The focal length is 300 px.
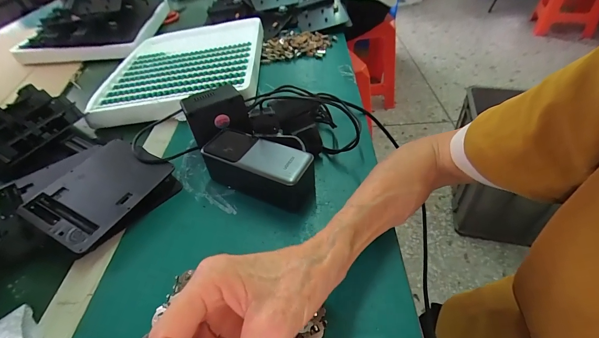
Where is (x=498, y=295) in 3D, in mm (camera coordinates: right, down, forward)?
(241, 153, 360)

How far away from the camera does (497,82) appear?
1959 millimetres

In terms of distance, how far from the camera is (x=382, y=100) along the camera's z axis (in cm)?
187.7

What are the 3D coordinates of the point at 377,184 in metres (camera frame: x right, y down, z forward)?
(0.073, 0.015, 0.280)

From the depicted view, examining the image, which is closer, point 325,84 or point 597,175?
point 597,175

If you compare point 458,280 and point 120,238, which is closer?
point 120,238

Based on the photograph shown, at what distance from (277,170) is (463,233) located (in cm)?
107.1

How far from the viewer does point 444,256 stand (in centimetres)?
110.8

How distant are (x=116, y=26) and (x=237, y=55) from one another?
0.400m

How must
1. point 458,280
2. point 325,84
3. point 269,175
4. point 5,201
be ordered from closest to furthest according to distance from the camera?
point 269,175 → point 5,201 → point 325,84 → point 458,280

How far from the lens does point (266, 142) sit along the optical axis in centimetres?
35.4

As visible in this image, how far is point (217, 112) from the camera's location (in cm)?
38.3

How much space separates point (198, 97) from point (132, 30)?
1.898 feet

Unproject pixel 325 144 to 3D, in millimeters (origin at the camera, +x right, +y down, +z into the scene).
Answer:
(39, -38, 450)

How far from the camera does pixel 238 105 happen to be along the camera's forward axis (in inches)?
15.72

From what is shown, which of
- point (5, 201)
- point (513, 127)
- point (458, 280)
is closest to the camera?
point (513, 127)

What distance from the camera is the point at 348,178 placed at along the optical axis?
0.379m

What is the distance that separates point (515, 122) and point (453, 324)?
246mm

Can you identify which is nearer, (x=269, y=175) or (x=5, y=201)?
(x=269, y=175)

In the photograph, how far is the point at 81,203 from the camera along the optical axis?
0.334 metres

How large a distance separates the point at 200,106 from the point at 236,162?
0.092m

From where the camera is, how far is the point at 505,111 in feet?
0.831

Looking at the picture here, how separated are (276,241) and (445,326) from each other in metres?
0.229
